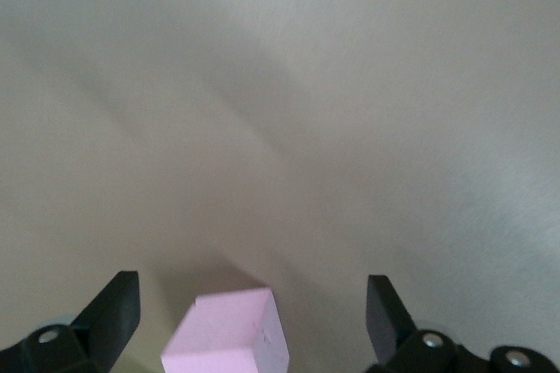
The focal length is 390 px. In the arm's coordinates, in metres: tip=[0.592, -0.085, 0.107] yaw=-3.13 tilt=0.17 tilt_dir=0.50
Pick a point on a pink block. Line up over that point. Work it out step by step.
Pink block: at (229, 341)
Spot straight below the gripper: (287, 209)
Offset right in the image ≈ -0.031 m
Offset up in the image ≈ -0.068 m
Image right, in the arm's axes = (cos(yaw), sin(yaw)) = (cos(-3.13), sin(-3.13)) = (-1.000, -0.012)
Image up, in the arm's axes = (-sin(yaw), cos(yaw)) = (0.012, -1.000)
Move = offset right × image right + offset up × image up = -0.031 × (-1.000, -0.012) + (-0.068) × (0.012, -1.000) = (0.030, 0.068) m
Target = tip + move = (0.592, -0.085) + (0.030, 0.068) = (0.622, -0.017) m
Length of the move = √(0.030² + 0.068²) = 0.074 m
Lined up already (within 0.02 m)? 0.074 ≥ 0.02, so no
